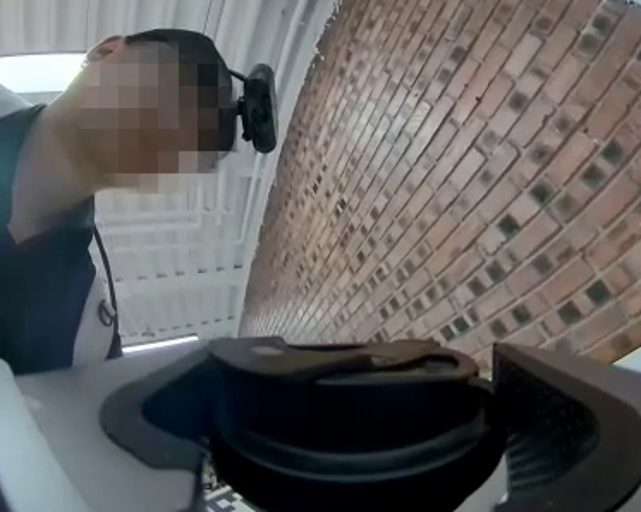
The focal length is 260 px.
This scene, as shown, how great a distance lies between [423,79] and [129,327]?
15.466 feet

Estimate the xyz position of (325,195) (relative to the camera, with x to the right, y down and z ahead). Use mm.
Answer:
(22, -298, 1247)

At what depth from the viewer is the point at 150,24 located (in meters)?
1.119

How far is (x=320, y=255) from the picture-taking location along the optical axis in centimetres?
136.5

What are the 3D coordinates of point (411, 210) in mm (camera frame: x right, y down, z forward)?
(290, -143, 783)

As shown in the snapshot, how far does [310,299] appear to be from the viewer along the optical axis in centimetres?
154.4

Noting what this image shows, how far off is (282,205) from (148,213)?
1.440 metres

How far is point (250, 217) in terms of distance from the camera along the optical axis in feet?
7.464

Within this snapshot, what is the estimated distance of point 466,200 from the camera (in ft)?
1.981

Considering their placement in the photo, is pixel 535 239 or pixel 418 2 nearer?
pixel 535 239

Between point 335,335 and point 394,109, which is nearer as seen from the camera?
point 394,109

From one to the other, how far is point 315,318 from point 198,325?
3.624 metres

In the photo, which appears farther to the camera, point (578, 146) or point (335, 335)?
point (335, 335)

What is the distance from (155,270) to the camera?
9.791 feet

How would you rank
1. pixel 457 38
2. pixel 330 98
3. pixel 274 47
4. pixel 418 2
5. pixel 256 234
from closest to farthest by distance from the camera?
1. pixel 457 38
2. pixel 418 2
3. pixel 330 98
4. pixel 274 47
5. pixel 256 234

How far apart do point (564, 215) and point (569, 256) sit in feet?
0.293

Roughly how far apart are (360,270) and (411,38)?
2.946 ft

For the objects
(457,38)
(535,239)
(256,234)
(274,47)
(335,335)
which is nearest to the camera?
(535,239)

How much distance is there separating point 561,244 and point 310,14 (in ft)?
5.302

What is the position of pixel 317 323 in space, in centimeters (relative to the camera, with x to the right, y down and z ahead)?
(-2.4, 39.5, 151.3)

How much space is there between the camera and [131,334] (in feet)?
12.382

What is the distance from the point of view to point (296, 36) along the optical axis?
3.862 ft

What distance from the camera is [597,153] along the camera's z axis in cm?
31.1
